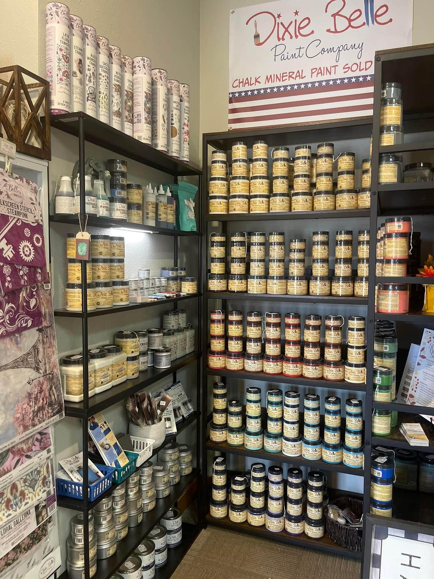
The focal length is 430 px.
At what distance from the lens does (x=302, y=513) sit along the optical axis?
7.44ft

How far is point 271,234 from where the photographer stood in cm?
220

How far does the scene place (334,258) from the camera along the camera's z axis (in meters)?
2.30

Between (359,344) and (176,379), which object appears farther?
(176,379)

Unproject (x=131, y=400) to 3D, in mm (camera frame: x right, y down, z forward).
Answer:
(-388, 506, 1974)

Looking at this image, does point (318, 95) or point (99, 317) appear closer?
point (99, 317)

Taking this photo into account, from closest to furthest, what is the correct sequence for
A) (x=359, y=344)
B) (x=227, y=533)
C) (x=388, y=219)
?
1. (x=388, y=219)
2. (x=359, y=344)
3. (x=227, y=533)

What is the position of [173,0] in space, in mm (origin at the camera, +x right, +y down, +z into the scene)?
(-242, -1593, 2391)

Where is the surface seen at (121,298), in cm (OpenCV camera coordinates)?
(-38, 4, 172)

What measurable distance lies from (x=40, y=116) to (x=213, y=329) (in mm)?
1329

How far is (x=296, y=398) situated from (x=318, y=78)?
69.3 inches

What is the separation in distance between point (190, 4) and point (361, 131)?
1.33 meters

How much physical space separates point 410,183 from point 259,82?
4.46 feet

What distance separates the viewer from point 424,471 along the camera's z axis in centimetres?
197

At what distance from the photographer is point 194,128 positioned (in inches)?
105

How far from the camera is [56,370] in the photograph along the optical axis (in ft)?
4.98

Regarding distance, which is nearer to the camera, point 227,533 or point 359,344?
point 359,344

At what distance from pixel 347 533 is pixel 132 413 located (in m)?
1.22

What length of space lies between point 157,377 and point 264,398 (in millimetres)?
954

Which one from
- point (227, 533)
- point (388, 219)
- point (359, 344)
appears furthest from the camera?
point (227, 533)

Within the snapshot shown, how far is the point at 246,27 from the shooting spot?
257cm

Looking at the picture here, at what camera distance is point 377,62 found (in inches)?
62.0

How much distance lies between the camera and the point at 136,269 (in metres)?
2.15
